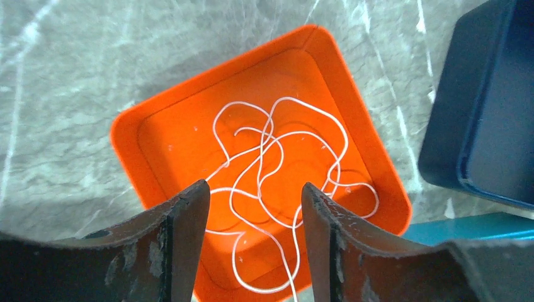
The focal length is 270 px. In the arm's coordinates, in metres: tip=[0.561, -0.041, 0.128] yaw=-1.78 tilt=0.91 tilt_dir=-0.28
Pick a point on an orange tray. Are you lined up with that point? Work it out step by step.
Orange tray: at (167, 149)
Where the gripper would land, going straight down: (248, 172)
Offset right in the picture: about -0.076 m
Offset up in the picture: about 0.021 m
Picture right, in the arm's axes = (cos(yaw), sin(yaw)) = (cos(-1.78), sin(-1.78)) = (-0.208, -0.978)
Picture up, in the arm's axes = (-sin(yaw), cos(yaw)) = (0.978, -0.208)
Move = offset right * picture right + offset up * picture up = -0.076 * (-0.208, -0.978) + 0.021 * (0.978, -0.208) = (0.036, 0.070) m
Target = tip + move = (0.561, -0.041) + (0.036, 0.070) = (0.597, 0.029) m
Distance to move = sqrt(0.036^2 + 0.070^2) = 0.079 m
Lined up (within 0.02 m)? 0.079 >= 0.02, so no
